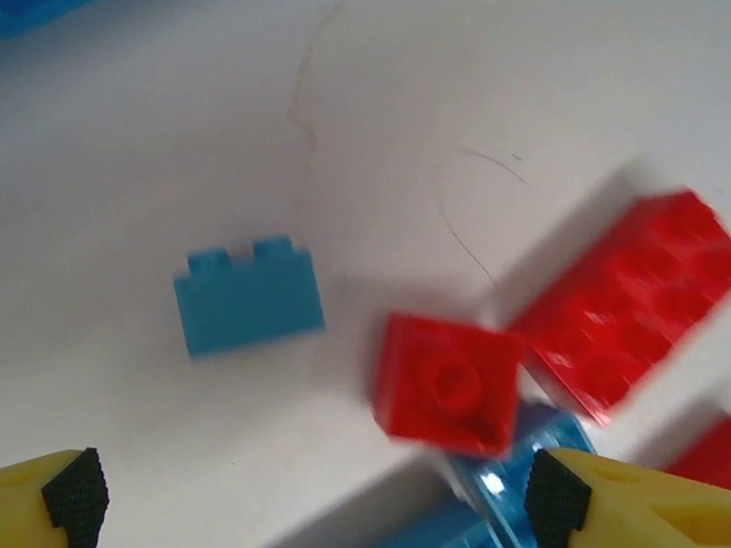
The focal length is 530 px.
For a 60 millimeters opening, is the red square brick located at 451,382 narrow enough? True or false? True
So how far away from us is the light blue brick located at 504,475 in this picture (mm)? 138
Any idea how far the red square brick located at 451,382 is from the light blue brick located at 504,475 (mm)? 30
